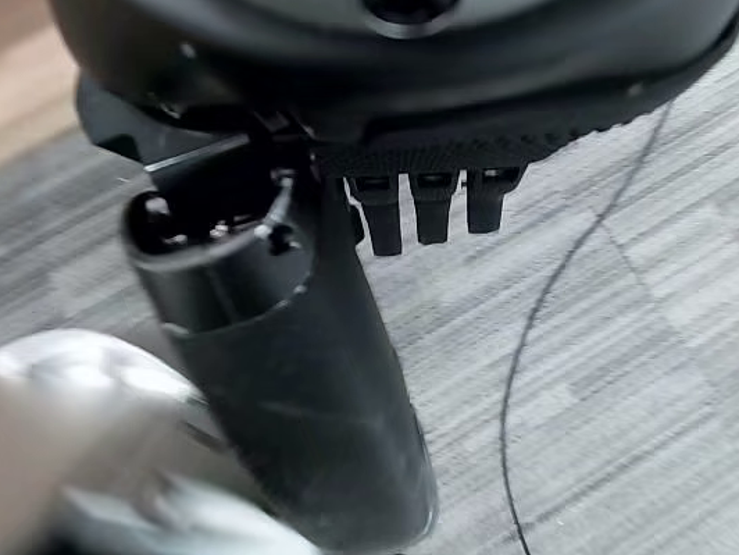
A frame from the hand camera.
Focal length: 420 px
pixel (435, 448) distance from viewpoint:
55.0 cm.
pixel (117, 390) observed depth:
21.3 cm.
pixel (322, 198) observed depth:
7.0 cm.
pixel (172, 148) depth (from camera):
6.4 cm.
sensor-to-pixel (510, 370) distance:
55.5 cm.
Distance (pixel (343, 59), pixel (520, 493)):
60.4 cm.
